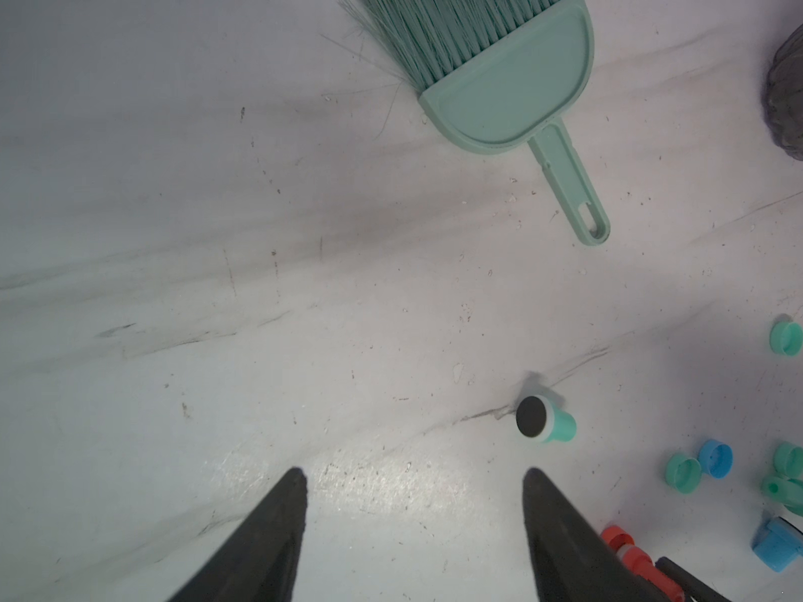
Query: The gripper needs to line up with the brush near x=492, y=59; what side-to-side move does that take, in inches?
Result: 1.6 inches right
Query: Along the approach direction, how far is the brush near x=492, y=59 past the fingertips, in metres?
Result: 0.168 metres
